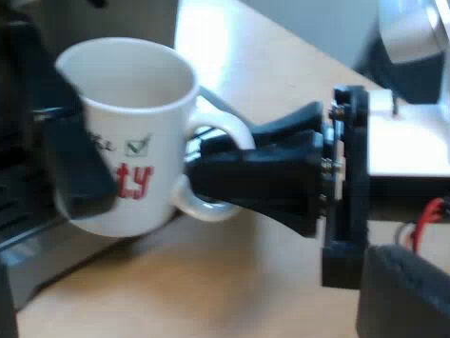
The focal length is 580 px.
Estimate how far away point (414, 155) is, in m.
0.276
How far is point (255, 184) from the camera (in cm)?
29.9
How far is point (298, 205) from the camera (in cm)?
29.0
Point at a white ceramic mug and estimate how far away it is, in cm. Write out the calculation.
Position in the image: (138, 89)
Edges: (149, 42), (166, 220)
Size in pixels = √((166 − 149)² + (220 − 42)²) = 179 px
Actual size ≈ 10.9 cm
Distance from the camera = focal length × actual size ÷ size in pixels = 580 × 10.9 ÷ 179 = 35.3 cm
